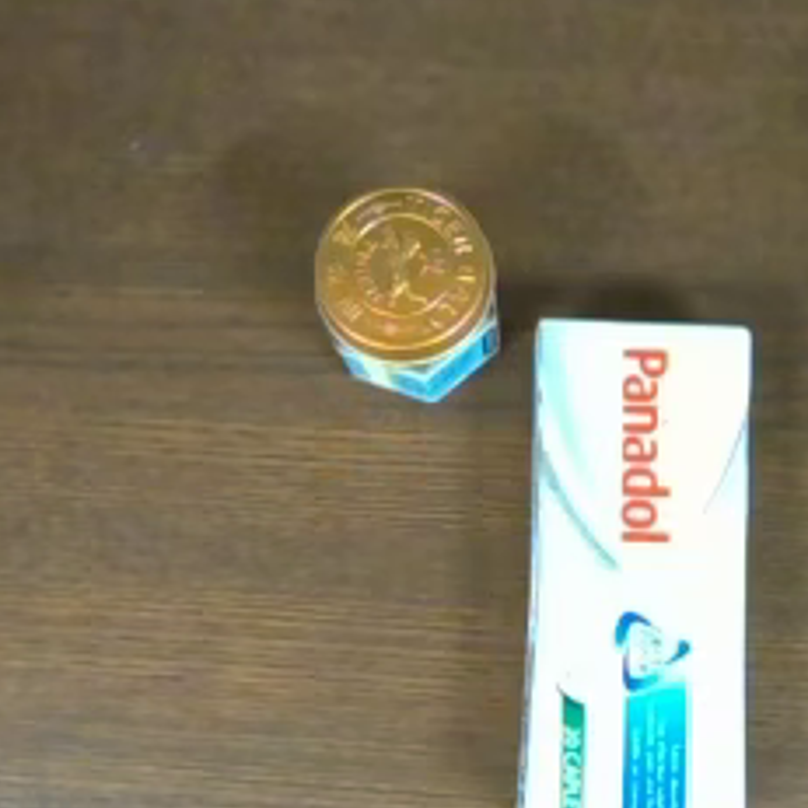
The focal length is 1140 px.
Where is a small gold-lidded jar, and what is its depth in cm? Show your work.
Location: (404, 264)
Edges: (316, 295), (494, 295)
Apparent size = 494 - 316 = 178 px
Physical size ≈ 3.9 cm
Depth = focal length · physical size / apparent size = 1140 · 3.9 / 178 = 25.0 cm
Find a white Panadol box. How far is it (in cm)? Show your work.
Location: (634, 690)
Edges: (533, 585), (743, 589)
Apparent size = √((743 - 533)² + (589 - 585)²) = 210 px
Physical size ≈ 4.8 cm
Depth = focal length · physical size / apparent size = 1140 · 4.8 / 210 = 26.1 cm
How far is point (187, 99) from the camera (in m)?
0.311
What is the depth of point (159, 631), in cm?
28.4
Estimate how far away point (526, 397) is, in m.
0.296
